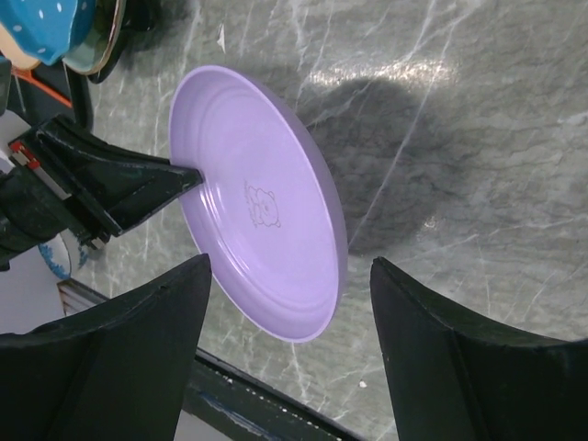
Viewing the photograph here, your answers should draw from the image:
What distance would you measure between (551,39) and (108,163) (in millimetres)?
319

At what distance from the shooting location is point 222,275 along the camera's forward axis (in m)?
0.32

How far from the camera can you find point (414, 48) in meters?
0.26

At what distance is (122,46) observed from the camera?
426 mm

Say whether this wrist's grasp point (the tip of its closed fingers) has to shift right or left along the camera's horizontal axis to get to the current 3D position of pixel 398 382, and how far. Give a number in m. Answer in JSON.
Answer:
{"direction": "right", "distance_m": 0.033}

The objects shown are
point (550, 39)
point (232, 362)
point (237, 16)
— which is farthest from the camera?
point (232, 362)

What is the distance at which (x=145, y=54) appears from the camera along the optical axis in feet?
1.39

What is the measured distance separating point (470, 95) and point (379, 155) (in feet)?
0.27

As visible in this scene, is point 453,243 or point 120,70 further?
point 120,70

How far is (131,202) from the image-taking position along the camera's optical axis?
302 millimetres

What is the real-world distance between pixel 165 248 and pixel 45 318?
48.5 centimetres

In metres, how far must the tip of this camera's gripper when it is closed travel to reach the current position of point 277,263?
0.13

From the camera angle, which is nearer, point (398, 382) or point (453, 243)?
point (398, 382)

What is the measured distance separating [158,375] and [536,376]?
0.09 meters

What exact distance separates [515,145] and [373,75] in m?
0.12

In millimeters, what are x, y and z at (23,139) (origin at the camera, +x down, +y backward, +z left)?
(-54, -243, 189)

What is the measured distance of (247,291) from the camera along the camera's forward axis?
0.31m

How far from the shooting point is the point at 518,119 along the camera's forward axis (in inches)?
9.51

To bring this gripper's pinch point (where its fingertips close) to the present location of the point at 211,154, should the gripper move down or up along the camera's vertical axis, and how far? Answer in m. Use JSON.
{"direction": "up", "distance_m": 0.071}

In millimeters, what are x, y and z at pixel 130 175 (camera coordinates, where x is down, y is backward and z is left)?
(-35, -294, 139)

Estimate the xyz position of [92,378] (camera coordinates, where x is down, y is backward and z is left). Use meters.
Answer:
(0.030, -0.066, 0.039)

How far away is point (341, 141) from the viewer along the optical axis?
31.8 centimetres

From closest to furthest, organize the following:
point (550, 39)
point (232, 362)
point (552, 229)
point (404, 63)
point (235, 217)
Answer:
point (550, 39)
point (552, 229)
point (404, 63)
point (235, 217)
point (232, 362)

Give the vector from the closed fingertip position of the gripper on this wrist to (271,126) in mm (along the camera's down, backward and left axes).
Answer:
(-75, -74, 13)

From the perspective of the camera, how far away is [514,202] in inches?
10.12

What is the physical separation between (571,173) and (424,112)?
0.10m
